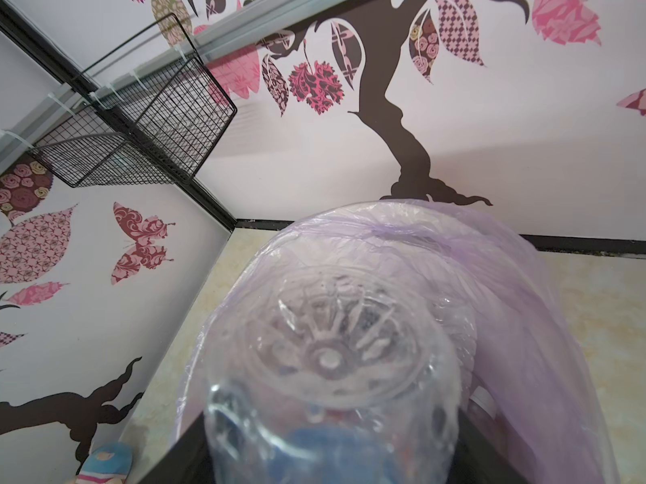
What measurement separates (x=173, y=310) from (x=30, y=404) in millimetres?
286

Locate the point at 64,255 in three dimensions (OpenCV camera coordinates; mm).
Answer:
(-517, 25, 559)

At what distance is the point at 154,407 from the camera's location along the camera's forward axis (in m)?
0.614

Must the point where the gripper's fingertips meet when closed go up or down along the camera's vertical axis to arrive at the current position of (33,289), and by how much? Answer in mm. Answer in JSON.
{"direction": "down", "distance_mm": 36}

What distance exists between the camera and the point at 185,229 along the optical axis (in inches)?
29.87

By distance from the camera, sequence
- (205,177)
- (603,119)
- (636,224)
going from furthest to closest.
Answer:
(205,177) → (636,224) → (603,119)

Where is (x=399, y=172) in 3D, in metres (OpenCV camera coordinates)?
(0.137, -0.117, 0.474)

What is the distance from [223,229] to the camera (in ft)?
2.822

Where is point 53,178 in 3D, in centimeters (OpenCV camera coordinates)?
(-51.9, -11.5, 53.3)

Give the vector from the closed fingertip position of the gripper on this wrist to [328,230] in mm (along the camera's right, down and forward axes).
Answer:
(2, -58, 169)

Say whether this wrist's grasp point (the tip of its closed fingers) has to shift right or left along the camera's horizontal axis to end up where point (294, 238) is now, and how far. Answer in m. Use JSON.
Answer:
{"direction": "left", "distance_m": 0.031}

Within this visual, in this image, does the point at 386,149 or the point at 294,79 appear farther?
the point at 386,149

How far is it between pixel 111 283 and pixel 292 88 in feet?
1.872

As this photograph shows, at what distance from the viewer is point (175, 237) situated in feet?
2.418

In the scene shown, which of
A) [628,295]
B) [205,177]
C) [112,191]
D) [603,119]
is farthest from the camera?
[205,177]

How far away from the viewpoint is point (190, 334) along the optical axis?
0.681 m

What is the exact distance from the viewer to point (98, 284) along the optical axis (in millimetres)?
612

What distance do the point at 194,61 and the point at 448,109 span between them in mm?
360

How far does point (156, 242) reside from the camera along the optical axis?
70.0cm

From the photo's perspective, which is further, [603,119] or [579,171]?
[579,171]

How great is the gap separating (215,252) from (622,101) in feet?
2.897

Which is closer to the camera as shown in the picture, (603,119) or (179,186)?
(603,119)

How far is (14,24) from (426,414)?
775 mm

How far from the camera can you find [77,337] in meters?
0.591

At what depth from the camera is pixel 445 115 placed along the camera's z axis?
1.204 ft

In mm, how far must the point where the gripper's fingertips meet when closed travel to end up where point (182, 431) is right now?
163

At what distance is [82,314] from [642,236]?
1011 mm
